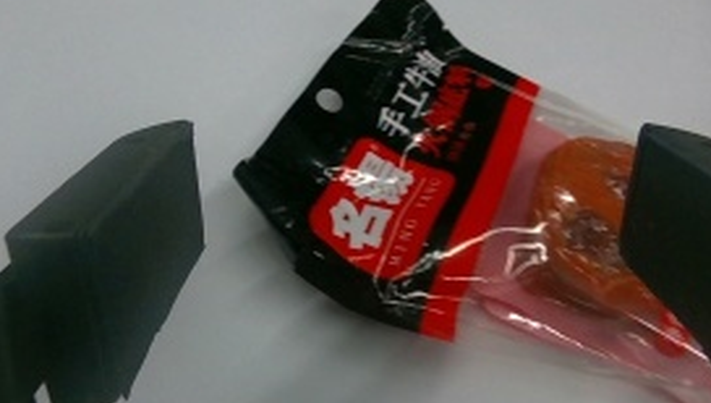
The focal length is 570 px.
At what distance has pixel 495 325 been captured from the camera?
14.6cm

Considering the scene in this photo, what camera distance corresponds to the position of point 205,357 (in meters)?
0.137

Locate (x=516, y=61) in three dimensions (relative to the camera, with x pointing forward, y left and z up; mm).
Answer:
(217, -63, 55)

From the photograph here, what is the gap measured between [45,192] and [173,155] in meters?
0.088

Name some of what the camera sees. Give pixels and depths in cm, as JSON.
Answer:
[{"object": "packet", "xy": [435, 231], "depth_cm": 15.0}]

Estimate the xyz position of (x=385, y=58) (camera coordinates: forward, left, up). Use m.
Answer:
(0.185, -0.010, 0.047)

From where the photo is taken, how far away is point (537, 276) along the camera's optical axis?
5.62 inches

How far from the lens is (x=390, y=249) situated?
148mm

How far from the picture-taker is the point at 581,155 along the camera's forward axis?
16.5 cm

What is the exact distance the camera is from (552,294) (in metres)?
0.143

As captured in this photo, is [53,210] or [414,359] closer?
[53,210]

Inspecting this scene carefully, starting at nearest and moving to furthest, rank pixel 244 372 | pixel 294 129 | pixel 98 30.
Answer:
1. pixel 244 372
2. pixel 294 129
3. pixel 98 30

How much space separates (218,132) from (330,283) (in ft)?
0.227

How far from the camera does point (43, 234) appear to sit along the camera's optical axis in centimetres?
6.7

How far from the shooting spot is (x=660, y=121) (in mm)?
208

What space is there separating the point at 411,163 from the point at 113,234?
0.354 ft

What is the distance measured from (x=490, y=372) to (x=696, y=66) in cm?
17.3

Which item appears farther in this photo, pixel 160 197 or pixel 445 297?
pixel 445 297
